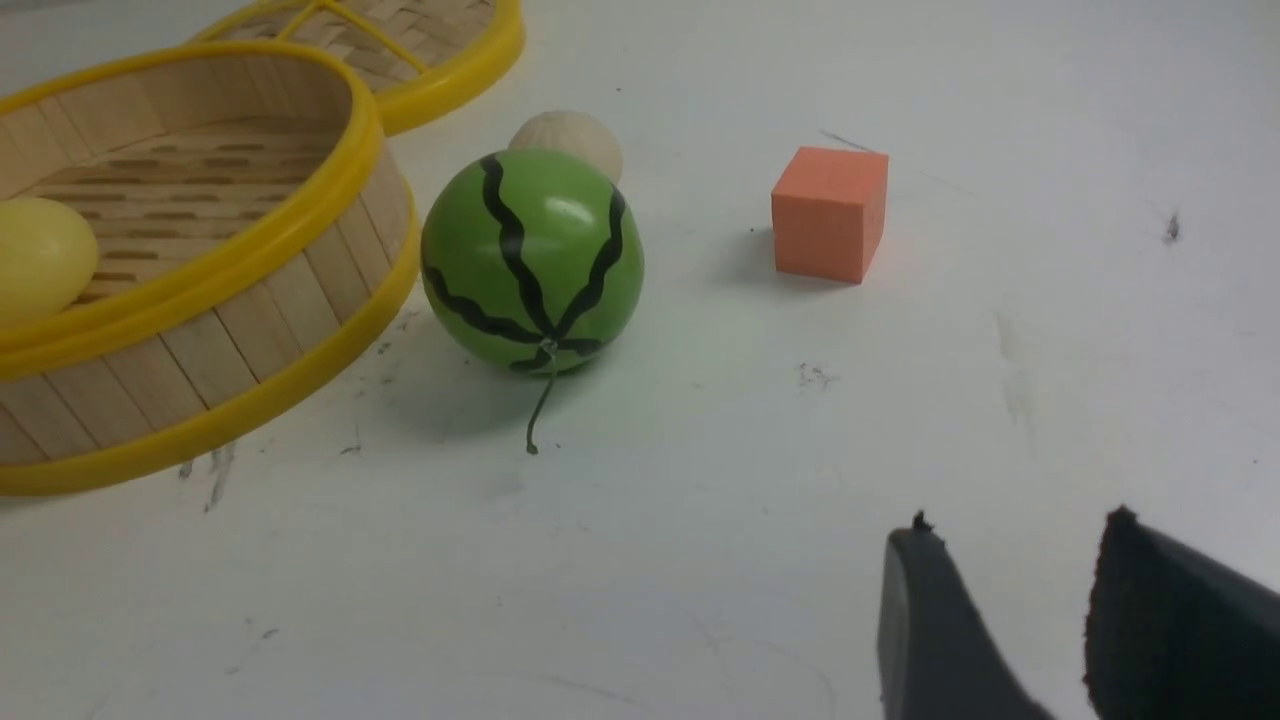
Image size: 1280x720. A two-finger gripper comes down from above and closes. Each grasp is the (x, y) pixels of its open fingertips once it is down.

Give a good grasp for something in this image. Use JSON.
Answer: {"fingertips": [[763, 228], [910, 245]]}

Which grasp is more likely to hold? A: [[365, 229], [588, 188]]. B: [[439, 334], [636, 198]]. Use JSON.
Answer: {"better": "B", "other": "slips"}

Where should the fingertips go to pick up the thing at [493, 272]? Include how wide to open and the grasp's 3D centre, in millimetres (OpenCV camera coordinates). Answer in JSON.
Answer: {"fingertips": [[409, 288], [657, 236]], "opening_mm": 83, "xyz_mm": [-41, -37, 297]}

